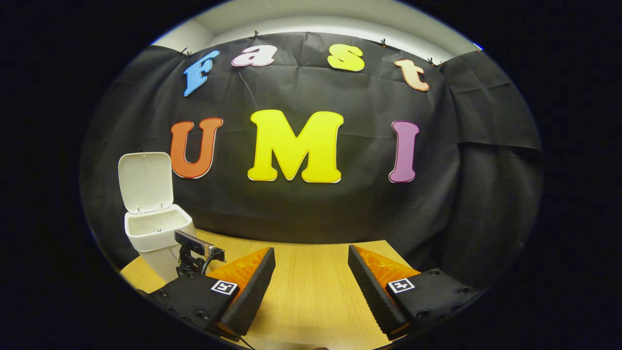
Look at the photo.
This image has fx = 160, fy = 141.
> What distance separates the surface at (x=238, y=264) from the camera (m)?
Somewhere near 0.10 m.
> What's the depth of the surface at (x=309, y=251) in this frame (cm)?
The camera is 64 cm from the surface at (x=309, y=251).
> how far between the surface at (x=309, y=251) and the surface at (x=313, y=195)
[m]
Roughly 0.30 m.
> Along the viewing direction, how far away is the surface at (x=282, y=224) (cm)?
65 cm, roughly.
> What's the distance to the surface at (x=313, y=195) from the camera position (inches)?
25 in or so.
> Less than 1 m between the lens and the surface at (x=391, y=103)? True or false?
true
